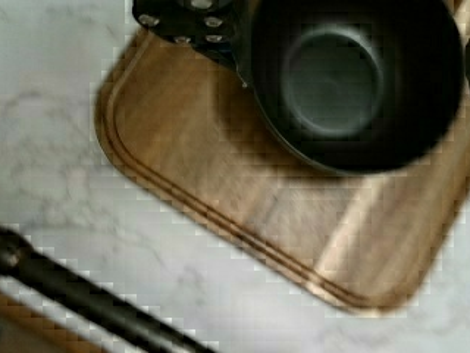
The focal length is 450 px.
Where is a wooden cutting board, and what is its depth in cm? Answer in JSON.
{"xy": [347, 233], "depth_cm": 38.7}
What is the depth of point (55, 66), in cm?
37.1
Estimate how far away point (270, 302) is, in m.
0.385
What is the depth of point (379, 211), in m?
0.394
